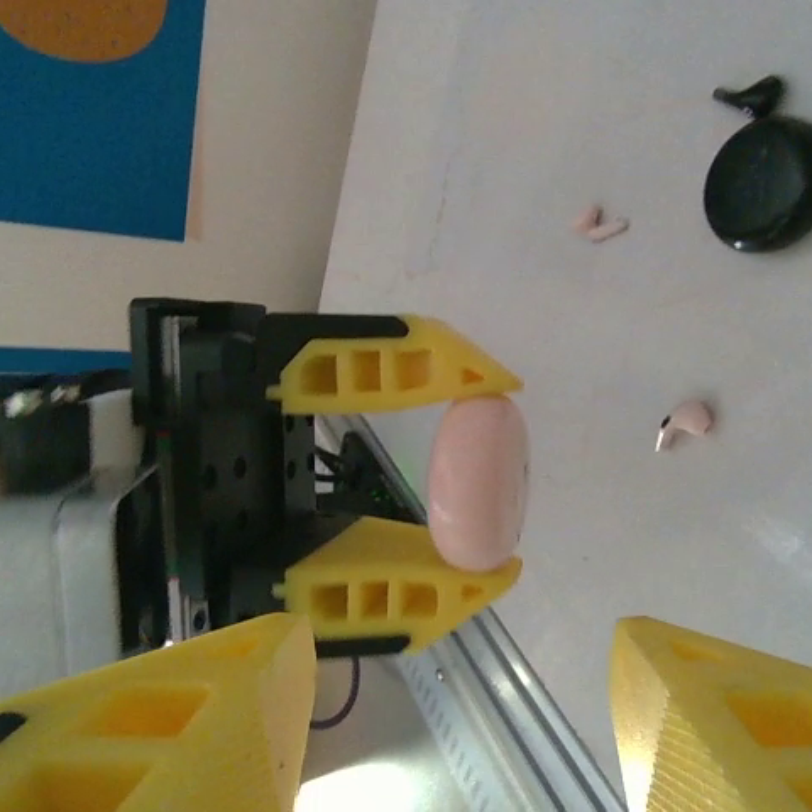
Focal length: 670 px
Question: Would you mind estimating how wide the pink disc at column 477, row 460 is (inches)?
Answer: 1.0 in

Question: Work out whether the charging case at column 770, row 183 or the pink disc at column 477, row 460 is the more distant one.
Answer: The charging case

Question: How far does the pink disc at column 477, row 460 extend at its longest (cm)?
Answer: 4.4 cm

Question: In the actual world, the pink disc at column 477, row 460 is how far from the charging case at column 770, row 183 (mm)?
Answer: 159 mm

